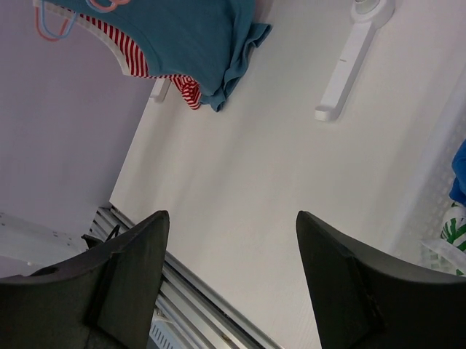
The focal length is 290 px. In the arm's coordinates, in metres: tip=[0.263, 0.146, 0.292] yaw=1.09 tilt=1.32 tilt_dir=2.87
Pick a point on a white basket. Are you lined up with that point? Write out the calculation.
White basket: pixel (418, 219)
Where the gripper would land, going straight down: (378, 256)
Gap right in the image: about 0.051 m
Gap up in the image: about 0.038 m
Image right, in the arm's axes = (cos(yaw), sin(yaw)) = (cos(1.09), sin(1.09)) = (0.462, 0.887)
Image up, in the arm's axes = (-sin(yaw), cos(yaw)) = (-0.887, 0.462)
Move = gap right * image right + gap up * image up = 0.051 * (0.462, 0.887) + 0.038 * (-0.887, 0.462) = (-0.010, 0.063) m
Target = tip + move = (0.263, 0.146) + (-0.010, 0.063) = (0.253, 0.209) m
Length of the move = sqrt((-0.010)^2 + 0.063^2) = 0.064 m
Lined up (within 0.02 m)? 0.064 >= 0.02, so no
